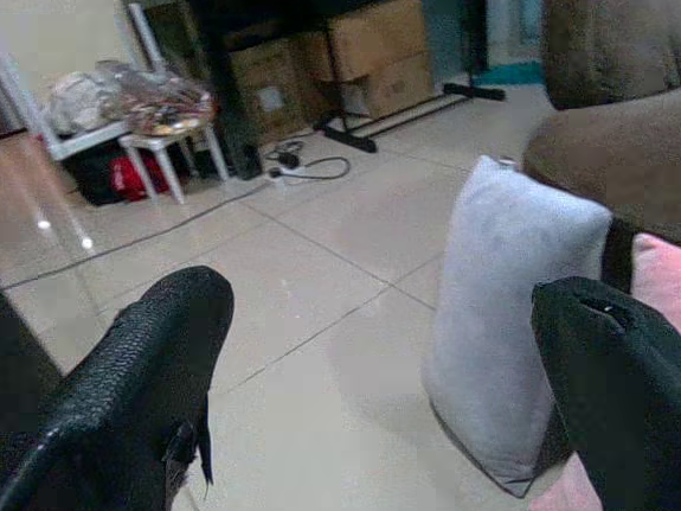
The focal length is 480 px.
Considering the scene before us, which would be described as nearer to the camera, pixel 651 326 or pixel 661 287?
pixel 651 326

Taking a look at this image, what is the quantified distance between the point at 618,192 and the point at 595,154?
79 millimetres

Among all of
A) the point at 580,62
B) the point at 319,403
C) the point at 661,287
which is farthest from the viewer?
the point at 319,403

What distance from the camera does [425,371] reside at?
0.802m

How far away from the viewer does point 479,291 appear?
618 mm

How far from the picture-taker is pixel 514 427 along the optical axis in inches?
25.17

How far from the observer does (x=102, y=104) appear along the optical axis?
1804mm

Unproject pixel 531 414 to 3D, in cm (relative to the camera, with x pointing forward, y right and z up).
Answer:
(62.5, 25.0, -20.8)

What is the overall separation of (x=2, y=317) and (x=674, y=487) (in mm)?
1035

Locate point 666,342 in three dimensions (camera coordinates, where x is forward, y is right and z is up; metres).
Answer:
(0.068, 0.047, -0.012)

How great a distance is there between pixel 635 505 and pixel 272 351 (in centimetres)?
97.6

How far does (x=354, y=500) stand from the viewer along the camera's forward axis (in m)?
0.717

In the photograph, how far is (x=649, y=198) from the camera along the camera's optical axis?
0.518 m

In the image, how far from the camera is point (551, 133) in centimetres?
71.2

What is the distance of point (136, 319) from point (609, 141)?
0.669 m

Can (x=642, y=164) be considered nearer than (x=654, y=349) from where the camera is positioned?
No

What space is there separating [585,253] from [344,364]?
0.542 meters

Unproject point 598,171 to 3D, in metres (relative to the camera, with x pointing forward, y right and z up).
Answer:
(0.579, 0.312, 0.102)

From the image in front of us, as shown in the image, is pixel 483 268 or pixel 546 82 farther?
pixel 546 82

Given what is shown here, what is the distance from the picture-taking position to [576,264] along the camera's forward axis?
0.520 m

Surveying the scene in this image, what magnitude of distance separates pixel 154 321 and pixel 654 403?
7.2cm

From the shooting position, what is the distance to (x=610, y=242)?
0.552m

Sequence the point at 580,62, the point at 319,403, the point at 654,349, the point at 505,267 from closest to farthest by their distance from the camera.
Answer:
the point at 654,349 → the point at 505,267 → the point at 580,62 → the point at 319,403
